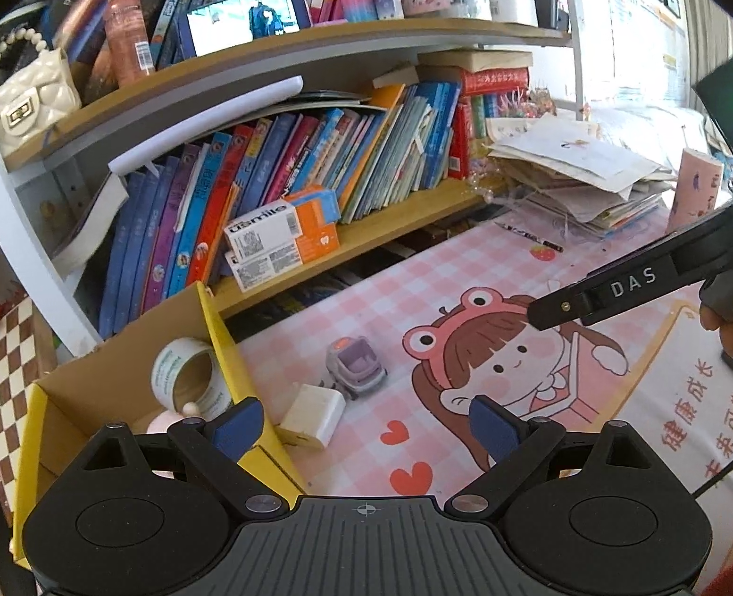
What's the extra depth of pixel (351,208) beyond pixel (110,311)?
around 129 mm
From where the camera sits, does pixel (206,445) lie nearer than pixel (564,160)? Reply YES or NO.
YES
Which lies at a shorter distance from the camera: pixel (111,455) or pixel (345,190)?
pixel (111,455)
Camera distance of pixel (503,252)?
around 474 mm
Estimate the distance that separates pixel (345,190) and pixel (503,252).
around 244 mm
